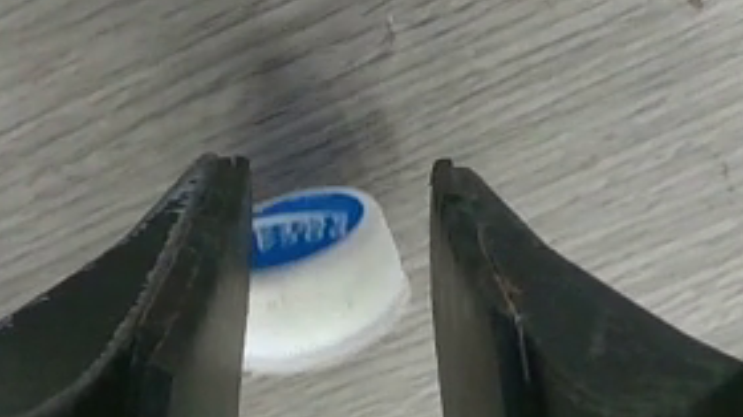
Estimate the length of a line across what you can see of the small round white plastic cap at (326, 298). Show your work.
Real span ≈ 3.0 cm
Edge pixels: (326, 189), (326, 365)
Span in the image = 365 - 189 = 176 px
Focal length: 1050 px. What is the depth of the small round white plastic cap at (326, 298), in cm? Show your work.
Depth = focal length * real span / span in the image = 1050 * 3.0 / 176 = 17.9 cm
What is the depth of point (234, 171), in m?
0.142
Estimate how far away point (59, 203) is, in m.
0.173
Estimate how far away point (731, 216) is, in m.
0.178
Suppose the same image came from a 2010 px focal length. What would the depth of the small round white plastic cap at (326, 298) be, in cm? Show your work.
Depth = focal length * real span / span in the image = 2010 * 3.0 / 176 = 34.3 cm
